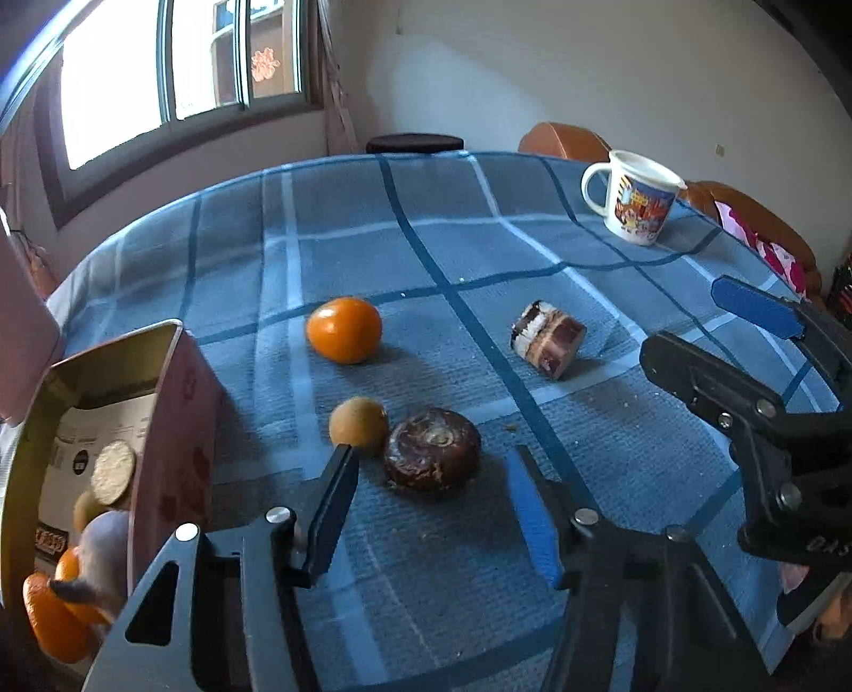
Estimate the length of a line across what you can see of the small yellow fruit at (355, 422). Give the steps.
Real span ≈ 2.4 cm
Edge pixels: (331, 415), (388, 432)
Apparent span = √((388 - 331)² + (432 - 415)²) = 59 px
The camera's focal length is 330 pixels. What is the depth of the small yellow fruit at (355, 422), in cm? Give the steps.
Depth = focal length × real span / apparent span = 330 × 2.4 / 59 = 13.4 cm
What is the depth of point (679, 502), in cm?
11.6
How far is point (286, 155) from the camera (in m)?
1.473
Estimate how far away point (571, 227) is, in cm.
32.0
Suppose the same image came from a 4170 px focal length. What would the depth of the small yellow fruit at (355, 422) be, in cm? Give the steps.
Depth = focal length × real span / apparent span = 4170 × 2.4 / 59 = 169.6 cm
